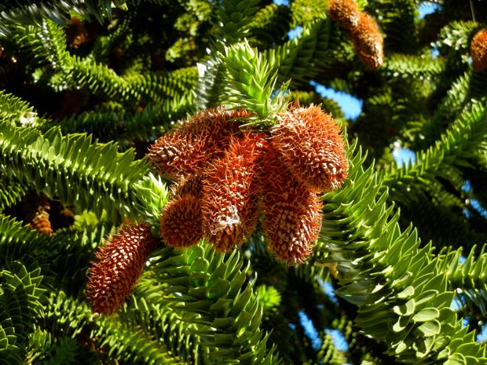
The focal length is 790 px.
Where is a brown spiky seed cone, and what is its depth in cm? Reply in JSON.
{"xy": [289, 213], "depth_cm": 67.5}
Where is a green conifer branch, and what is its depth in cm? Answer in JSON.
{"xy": [98, 73], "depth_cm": 116.7}
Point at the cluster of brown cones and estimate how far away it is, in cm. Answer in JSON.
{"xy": [230, 193], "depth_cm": 66.6}
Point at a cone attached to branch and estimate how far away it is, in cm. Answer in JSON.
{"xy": [232, 194], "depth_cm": 66.6}
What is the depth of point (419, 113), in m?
1.495
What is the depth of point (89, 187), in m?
0.920
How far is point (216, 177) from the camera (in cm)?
67.9
